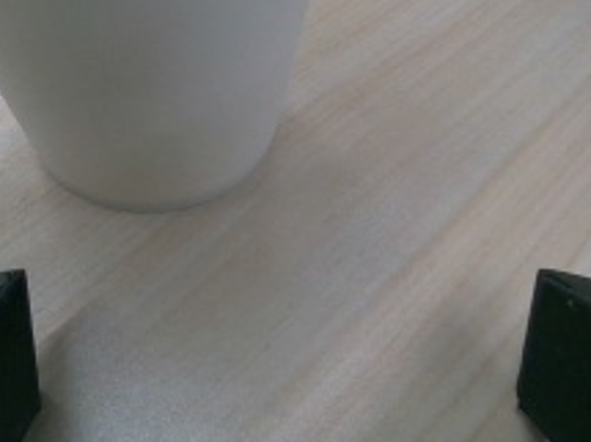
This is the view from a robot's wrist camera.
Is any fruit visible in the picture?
No, there is no fruit visible in the picture.
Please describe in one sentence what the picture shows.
The lower part of a plain white, tapered, cup-like object rests on a pale wood-grain surface, with two dark gripper fingers visible at the lower left and right edges.
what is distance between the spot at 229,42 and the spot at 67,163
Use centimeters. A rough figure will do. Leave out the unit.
4
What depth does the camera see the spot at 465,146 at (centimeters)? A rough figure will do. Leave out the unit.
14
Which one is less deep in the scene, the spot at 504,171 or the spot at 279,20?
spot at 279,20
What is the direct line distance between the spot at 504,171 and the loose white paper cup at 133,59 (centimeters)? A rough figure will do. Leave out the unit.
8
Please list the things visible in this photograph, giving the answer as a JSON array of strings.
["white tapered cup-like object", "light wood-grain surface", "two dark gripper fingers"]
